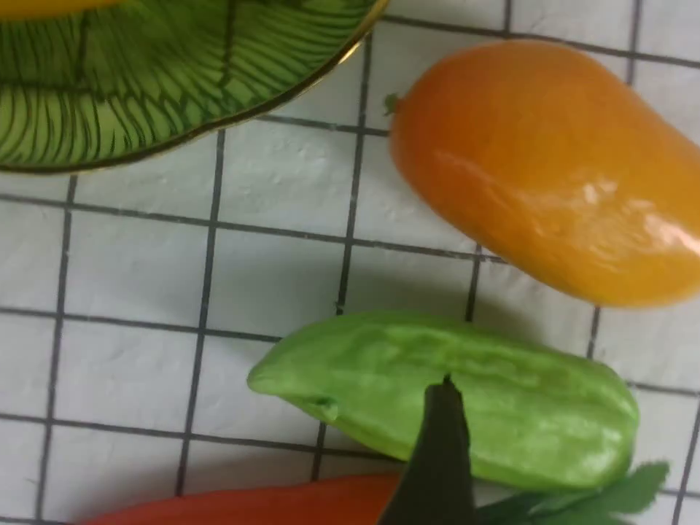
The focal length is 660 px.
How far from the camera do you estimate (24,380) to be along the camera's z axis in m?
0.252

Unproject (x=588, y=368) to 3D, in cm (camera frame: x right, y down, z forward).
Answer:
(8.0, 3.6, 22.2)

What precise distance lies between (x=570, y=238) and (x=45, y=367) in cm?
19.5

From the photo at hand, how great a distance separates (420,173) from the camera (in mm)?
220

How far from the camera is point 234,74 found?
22.8 cm

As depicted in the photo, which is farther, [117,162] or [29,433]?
[29,433]

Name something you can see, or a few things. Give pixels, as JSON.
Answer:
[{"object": "light green gourd", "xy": [466, 394]}]

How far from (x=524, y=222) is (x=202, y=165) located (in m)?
0.120

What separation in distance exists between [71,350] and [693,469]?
0.826ft

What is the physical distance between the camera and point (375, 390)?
0.209 metres

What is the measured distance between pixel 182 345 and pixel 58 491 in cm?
7.4

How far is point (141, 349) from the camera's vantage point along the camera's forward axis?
9.95 inches

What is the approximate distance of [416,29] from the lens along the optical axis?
0.250 metres

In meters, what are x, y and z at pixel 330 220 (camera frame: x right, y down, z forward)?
(-0.007, -0.016, 0.253)

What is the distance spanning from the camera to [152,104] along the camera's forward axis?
224 millimetres

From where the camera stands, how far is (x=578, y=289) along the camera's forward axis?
219mm

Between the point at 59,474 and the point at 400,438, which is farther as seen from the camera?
the point at 59,474
